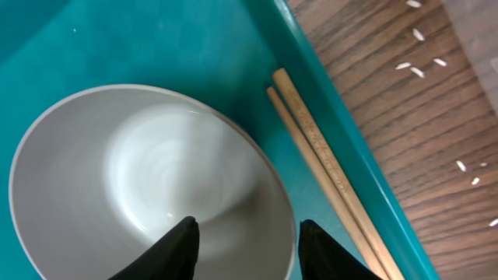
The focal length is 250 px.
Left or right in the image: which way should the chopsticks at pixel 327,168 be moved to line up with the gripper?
left

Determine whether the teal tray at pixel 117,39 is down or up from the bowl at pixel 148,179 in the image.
up

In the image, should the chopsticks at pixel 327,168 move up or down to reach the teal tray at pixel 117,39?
up

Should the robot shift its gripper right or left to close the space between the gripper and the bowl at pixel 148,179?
left

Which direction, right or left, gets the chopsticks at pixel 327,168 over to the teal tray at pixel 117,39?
left

